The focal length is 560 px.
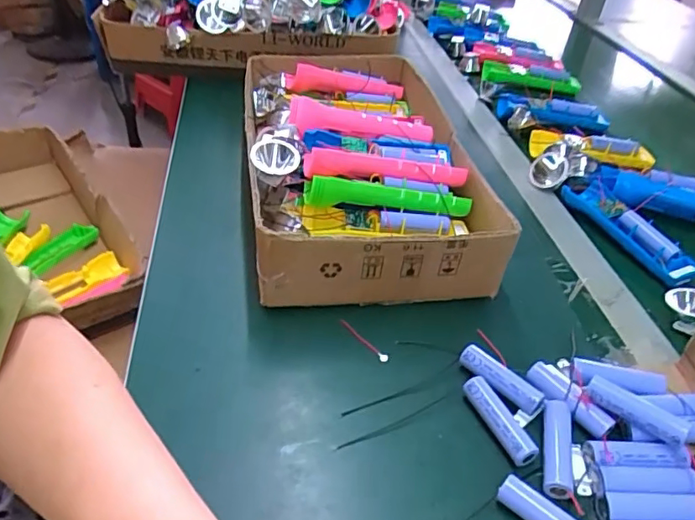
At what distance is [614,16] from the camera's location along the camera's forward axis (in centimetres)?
150.8

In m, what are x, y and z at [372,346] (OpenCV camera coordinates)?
(0.020, 0.069, 0.440)

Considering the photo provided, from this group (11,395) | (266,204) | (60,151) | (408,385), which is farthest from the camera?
(60,151)

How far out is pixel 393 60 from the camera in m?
0.743

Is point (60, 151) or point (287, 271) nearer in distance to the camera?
point (287, 271)

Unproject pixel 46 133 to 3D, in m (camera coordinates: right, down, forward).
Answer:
(-0.480, -0.202, 0.886)

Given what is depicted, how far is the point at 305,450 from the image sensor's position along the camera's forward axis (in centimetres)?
36.9

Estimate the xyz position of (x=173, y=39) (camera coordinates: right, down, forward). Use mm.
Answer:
(-239, -303, 761)

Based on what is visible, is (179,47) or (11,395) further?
(179,47)

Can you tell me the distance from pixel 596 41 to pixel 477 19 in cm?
38.6

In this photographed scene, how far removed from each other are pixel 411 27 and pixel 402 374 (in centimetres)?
86.6

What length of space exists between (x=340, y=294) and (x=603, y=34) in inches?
42.29

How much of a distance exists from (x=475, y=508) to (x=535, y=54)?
827mm

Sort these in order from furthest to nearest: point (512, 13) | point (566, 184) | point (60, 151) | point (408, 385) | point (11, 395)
1. point (512, 13)
2. point (60, 151)
3. point (566, 184)
4. point (408, 385)
5. point (11, 395)

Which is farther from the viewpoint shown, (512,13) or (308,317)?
(512,13)

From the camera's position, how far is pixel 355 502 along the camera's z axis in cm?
34.4

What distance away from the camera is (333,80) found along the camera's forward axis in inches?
28.39

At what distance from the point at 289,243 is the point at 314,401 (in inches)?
4.61

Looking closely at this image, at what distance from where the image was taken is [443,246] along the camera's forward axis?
43.7 cm

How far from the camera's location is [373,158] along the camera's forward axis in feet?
1.695

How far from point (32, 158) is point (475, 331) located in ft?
2.600

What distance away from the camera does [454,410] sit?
40.2 centimetres

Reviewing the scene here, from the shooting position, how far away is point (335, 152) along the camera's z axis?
51.3cm
